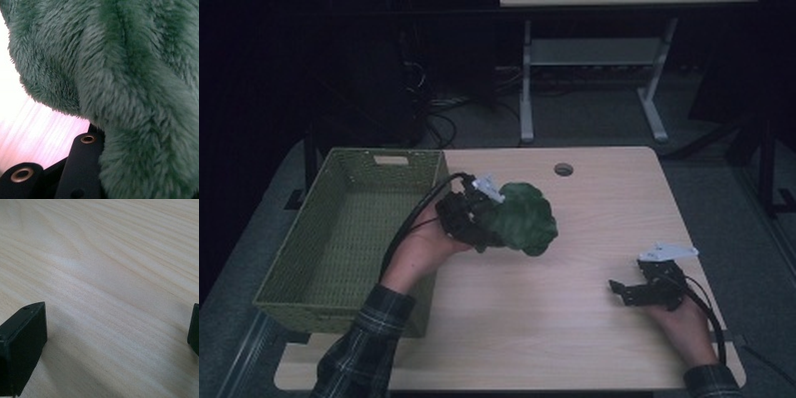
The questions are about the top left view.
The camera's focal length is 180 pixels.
**What distance is there between point [22, 122] and the toy @ [139, 70]?**
~25.2 centimetres

**Work out how far point [96, 155] is from point [176, 115].**
~3.6 centimetres

**Point [96, 155] and point [22, 122]: which is further from the camera?**
point [22, 122]

**How much distance lies between point [120, 112] and point [65, 182], point to point?**
~3.0 centimetres

**What's the distance to the toy @ [139, 70] from the camera position?**
~6.2 centimetres

**I'm wondering how far point [68, 69] is from point [43, 181].**
~4.4 centimetres

**How much distance separates the camera from point [43, 181]?**
~7.2 centimetres

**how far away is point [68, 69] from the camera in this shot**
~7.3 centimetres

